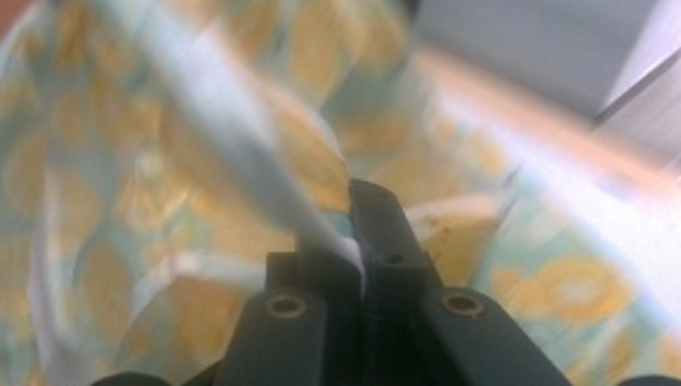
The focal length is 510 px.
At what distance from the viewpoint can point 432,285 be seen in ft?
0.264

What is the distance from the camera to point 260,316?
69 millimetres

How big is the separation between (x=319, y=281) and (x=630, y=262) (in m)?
0.347

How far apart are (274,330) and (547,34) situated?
5.746 feet

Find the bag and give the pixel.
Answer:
[269,170]

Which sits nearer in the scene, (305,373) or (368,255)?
(305,373)

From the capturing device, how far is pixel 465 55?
1.800m

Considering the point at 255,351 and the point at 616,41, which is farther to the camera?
the point at 616,41

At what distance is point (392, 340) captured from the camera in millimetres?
78

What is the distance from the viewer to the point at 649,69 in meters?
1.839

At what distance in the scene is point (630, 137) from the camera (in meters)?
1.670

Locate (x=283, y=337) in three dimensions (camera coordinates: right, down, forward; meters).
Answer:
(-0.007, 0.019, 0.066)

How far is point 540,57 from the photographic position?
166.6cm

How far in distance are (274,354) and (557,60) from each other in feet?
5.810

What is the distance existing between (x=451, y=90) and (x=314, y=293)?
49.9cm

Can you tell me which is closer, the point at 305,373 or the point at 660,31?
the point at 305,373

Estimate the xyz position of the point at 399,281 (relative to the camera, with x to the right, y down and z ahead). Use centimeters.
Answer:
(0.9, 1.3, 7.9)

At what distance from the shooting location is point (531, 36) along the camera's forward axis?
1.653 meters
